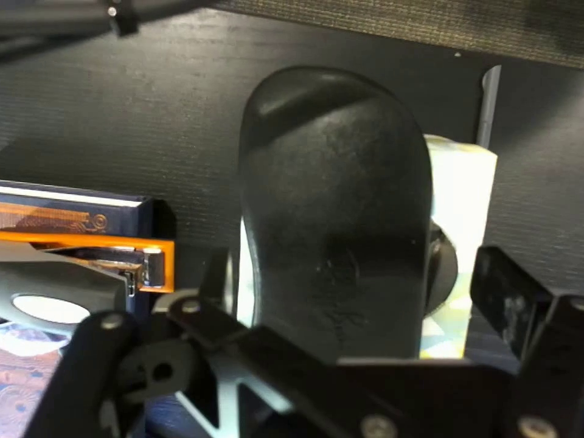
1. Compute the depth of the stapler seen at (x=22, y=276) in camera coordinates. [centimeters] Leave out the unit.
22.0
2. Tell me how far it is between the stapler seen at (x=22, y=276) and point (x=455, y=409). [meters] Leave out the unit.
0.215
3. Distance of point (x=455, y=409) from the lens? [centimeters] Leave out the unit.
8.5
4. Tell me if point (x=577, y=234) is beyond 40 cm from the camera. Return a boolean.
False
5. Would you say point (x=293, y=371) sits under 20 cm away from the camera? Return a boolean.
True
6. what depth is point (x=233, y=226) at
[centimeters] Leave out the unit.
34.0
